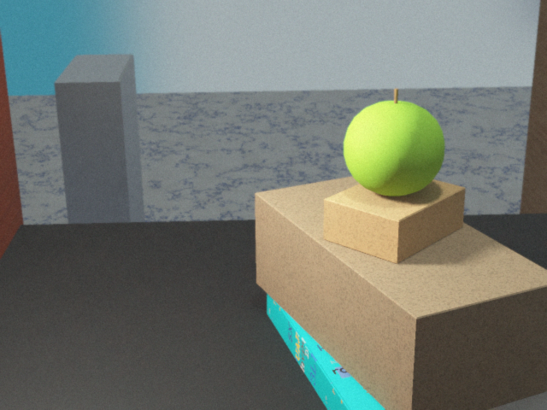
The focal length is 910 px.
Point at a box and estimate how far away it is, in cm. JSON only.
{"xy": [393, 219], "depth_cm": 59.7}
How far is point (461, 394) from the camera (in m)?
0.573
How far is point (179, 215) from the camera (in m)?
3.096
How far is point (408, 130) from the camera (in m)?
0.600
